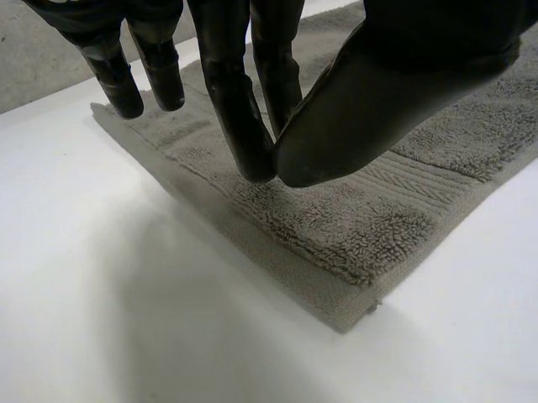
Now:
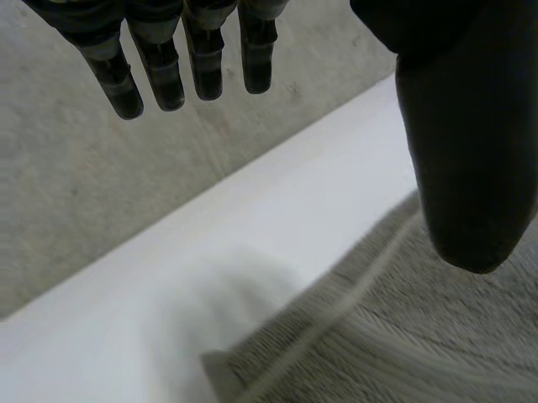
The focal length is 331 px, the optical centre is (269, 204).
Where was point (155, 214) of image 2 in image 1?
[79, 75]
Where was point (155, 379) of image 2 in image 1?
[61, 142]
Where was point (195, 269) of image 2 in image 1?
[100, 103]
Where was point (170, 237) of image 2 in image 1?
[88, 90]
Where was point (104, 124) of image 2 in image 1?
out of view
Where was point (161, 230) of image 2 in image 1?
[83, 87]
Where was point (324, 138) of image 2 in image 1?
hidden
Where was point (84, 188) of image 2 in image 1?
[12, 37]
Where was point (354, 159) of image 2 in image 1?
hidden
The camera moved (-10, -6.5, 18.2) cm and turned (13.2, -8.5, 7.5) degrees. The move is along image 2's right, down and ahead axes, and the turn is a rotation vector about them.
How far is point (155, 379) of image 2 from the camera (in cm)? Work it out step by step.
Same point in image 1: (61, 142)
Lens distortion: small
With the camera's turn undone = (61, 142) rotated by (-13.2, 8.5, -7.5) degrees = (124, 243)
Parallax in y = 243 − 379 = -136 px
Pixels from centre = 243 − 204 = 39 px
Depth = (focal length × move down − pixels from centre × move ahead) / parallax = (331 × (-6.5) − 39 × 18.2) / (-136) = (-2151.5 − 709.8) / (-136) = -2861.3 / (-136) = 21.0 cm
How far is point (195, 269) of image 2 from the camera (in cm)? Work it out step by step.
Same point in image 1: (100, 103)
Lens distortion: small
With the camera's turn undone = (100, 103) rotated by (-13.2, 8.5, -7.5) degrees = (157, 203)
Parallax in y = 203 − 269 = -66 px
Pixels from centre = 203 − 204 = -1 px
Depth = (focal length × move down − pixels from centre × move ahead) / parallax = (331 × (-6.5) − (-1) × 18.2) / (-66) = (-2151.5 − (-18.2)) / (-66) = -2133.3 / (-66) = 32.3 cm
